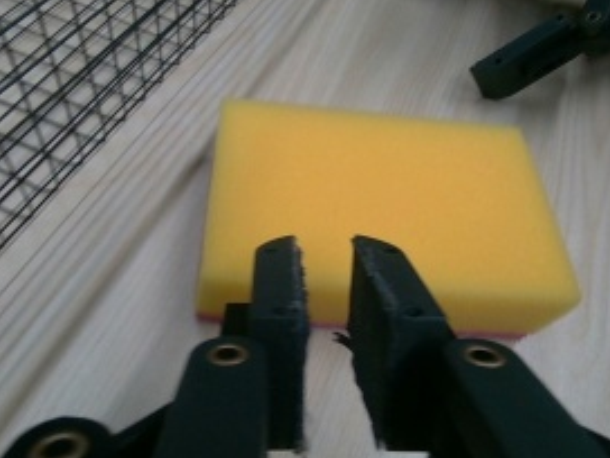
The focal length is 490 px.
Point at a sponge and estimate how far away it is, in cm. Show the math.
Position in the image: (380, 200)
Edges: (207, 209), (559, 230)
Apparent size = √((559 - 207)² + (230 - 209)²) = 353 px
True size ≈ 11.1 cm
Distance from the camera = focal length · true size / apparent size = 490 · 11.1 / 353 = 15.4 cm
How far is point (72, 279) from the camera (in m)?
0.155
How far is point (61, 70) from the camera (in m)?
0.203
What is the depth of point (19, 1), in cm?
22.4
